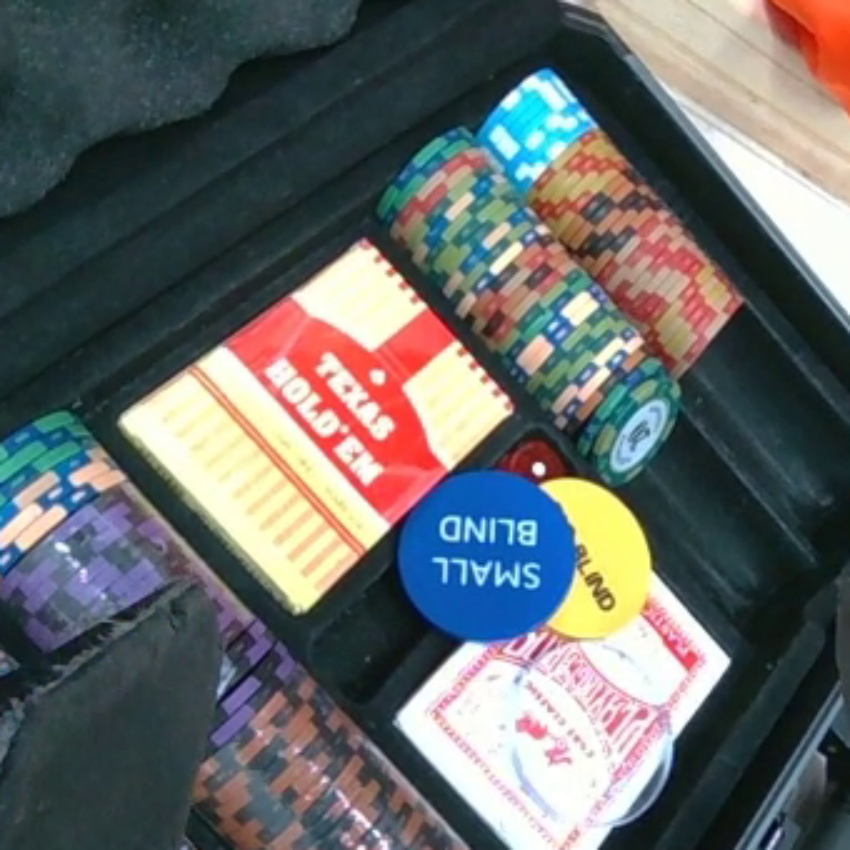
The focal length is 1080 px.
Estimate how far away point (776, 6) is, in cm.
39.6
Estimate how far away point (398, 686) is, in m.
0.280
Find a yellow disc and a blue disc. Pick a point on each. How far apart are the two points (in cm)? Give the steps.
Yellow disc: at (613, 566), depth ≈ 31.4 cm
Blue disc: at (488, 536), depth ≈ 29.6 cm
Gap across the image ≈ 3.7 cm
Depth gap = 31.4 - 29.6 = 1.8 cm
Total distance = sqrt(gap across the image^2 + depth gap^2) = sqrt(3.7^2 + 1.8^2) = 4.1 cm
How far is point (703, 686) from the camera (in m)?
0.321
